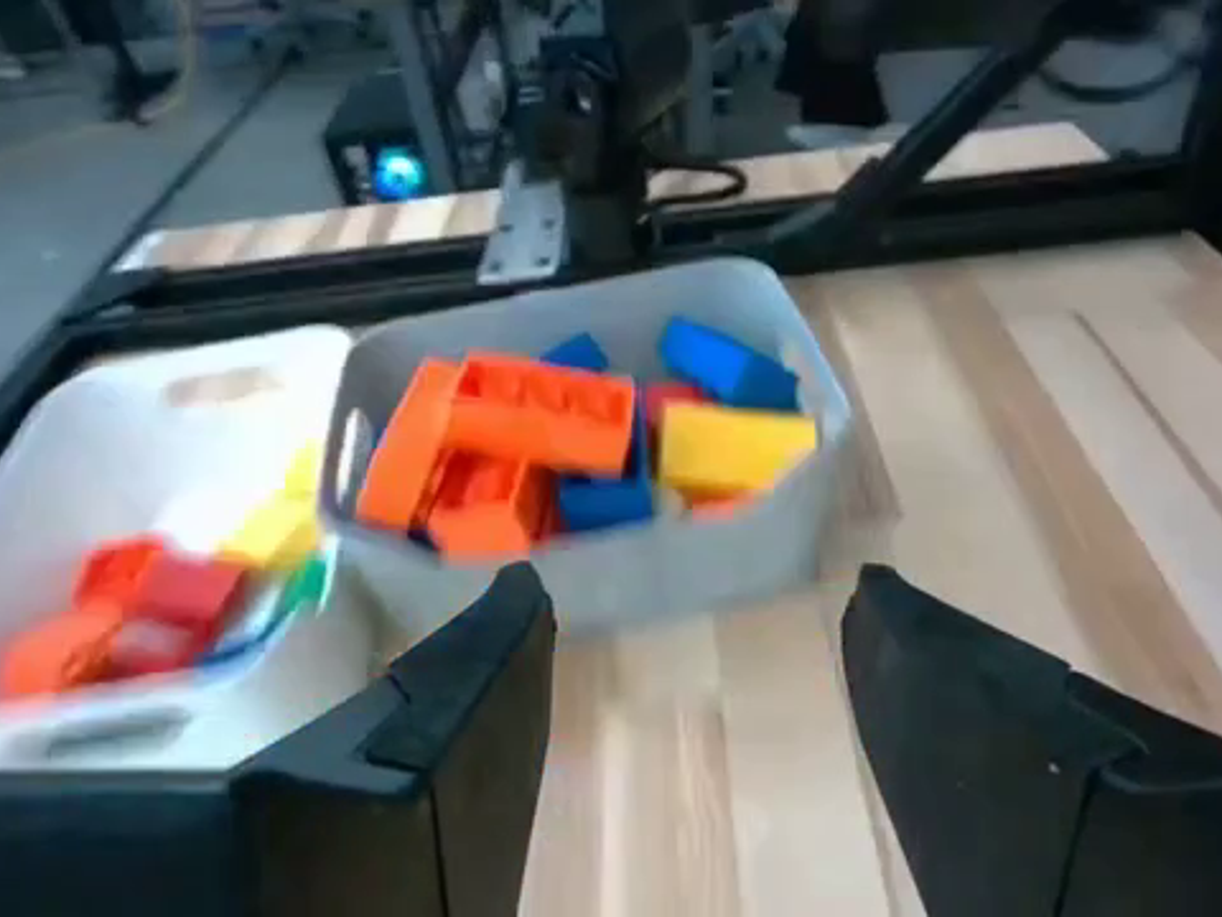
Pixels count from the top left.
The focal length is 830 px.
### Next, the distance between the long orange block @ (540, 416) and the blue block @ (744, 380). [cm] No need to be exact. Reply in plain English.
Taking depth into account, the long orange block @ (540, 416) and the blue block @ (744, 380) are 10 cm apart.

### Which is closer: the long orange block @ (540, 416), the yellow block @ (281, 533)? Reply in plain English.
Between the long orange block @ (540, 416) and the yellow block @ (281, 533), the one that comes first in depth is the long orange block.

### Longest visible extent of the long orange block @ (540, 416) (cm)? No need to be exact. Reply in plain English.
The actual length of the long orange block @ (540, 416) is close to 7 cm.

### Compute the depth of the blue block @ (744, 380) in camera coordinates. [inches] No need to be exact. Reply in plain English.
In this image, the depth of the blue block @ (744, 380) is roughly 14 in.

